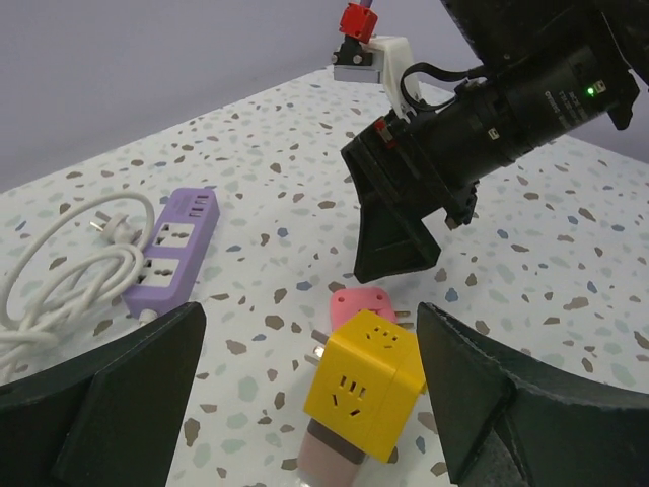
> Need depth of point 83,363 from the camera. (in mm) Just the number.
89
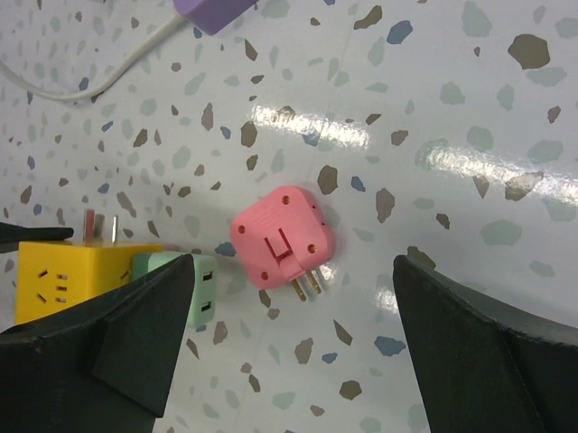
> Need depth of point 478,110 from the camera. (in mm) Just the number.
196
